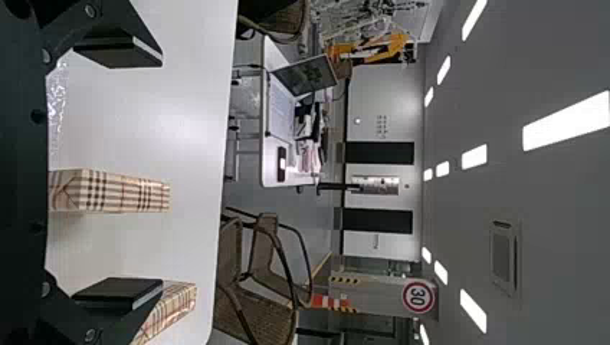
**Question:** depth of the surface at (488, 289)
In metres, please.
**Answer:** 4.21

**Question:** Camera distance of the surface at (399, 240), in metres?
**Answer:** 9.44

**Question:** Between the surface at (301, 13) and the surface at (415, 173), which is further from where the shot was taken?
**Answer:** surface at (415, 173)

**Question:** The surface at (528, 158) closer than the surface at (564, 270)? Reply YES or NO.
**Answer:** NO

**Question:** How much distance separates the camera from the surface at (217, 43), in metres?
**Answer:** 0.62

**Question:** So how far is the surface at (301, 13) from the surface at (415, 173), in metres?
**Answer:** 8.41

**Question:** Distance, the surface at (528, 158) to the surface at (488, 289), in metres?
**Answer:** 1.98

